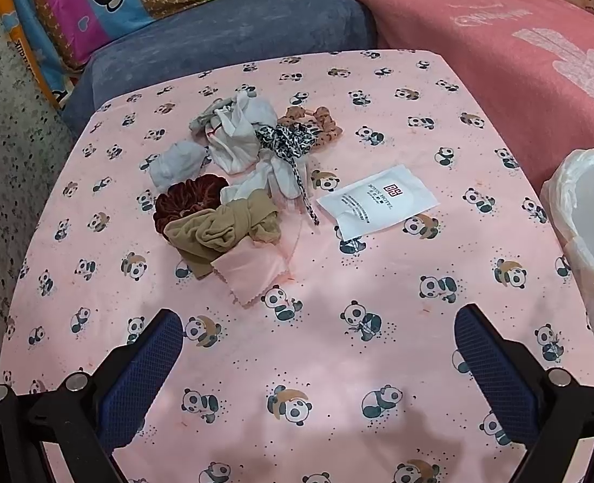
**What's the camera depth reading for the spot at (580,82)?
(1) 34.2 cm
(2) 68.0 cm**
1

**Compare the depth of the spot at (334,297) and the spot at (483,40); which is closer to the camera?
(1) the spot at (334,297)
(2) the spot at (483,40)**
1

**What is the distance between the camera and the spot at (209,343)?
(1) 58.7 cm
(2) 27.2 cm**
2

